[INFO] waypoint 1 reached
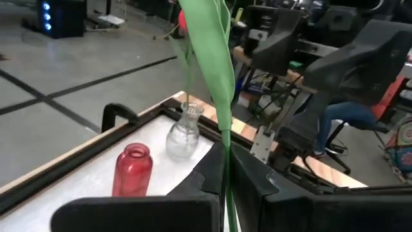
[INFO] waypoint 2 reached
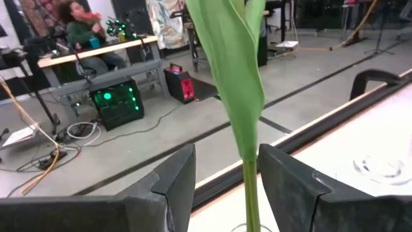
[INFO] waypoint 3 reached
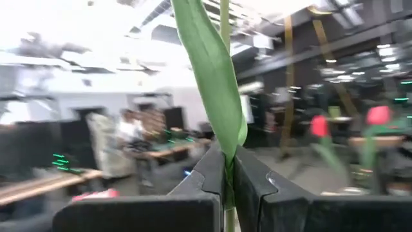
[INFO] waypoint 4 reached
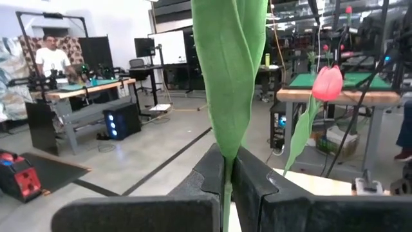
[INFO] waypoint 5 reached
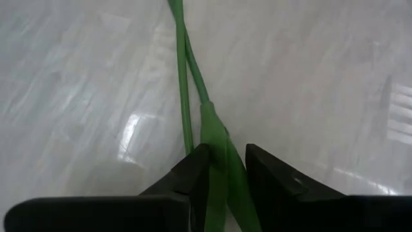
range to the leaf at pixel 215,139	10 cm.
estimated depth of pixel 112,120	11 cm.
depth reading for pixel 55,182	11 cm.
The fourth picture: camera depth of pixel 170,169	231 cm.
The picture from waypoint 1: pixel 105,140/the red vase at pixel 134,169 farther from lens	Pixel 105,140.
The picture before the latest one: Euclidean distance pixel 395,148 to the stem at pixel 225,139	309 cm.
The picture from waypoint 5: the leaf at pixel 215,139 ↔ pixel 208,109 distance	2 cm.
